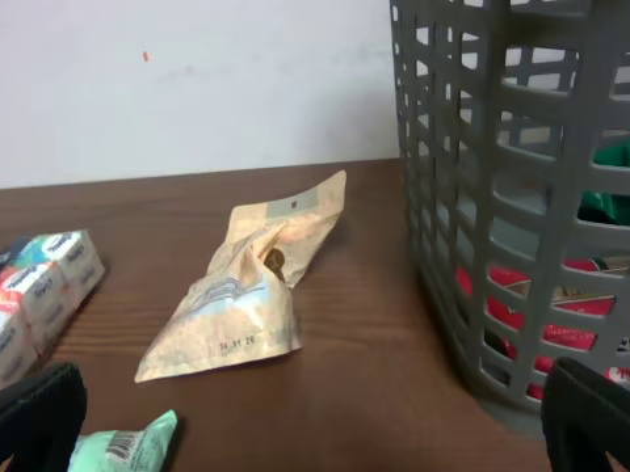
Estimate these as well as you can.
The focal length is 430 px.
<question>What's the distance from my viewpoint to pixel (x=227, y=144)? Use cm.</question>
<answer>61.3 centimetres.</answer>
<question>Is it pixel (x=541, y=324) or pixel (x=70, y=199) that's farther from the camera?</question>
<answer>Pixel (x=70, y=199).</answer>
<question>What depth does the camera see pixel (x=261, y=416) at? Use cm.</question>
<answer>28.0 centimetres.</answer>
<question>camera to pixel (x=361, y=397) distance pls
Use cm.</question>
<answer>29.0 centimetres.</answer>
